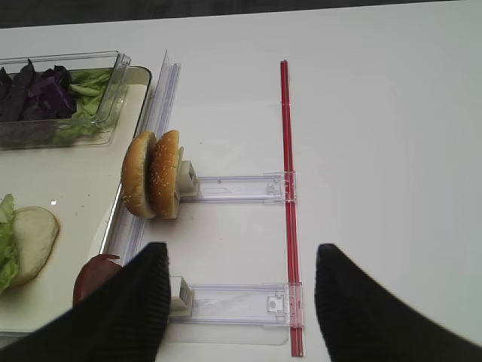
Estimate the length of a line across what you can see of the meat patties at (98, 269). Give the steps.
Actual size ≈ 4.7 cm
Endpoints: (73, 290), (116, 255)
Size in pixels = sqrt((116 - 73)^2 + (290 - 255)^2) = 55 px
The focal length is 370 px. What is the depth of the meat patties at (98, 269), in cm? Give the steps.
Depth = focal length * actual size / size in pixels = 370 * 4.7 / 55 = 31.6 cm
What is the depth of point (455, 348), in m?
0.06
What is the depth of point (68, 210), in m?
0.42
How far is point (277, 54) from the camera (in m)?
0.56
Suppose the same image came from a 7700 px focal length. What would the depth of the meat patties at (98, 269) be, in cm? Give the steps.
Depth = focal length * actual size / size in pixels = 7700 * 4.7 / 55 = 658.0 cm
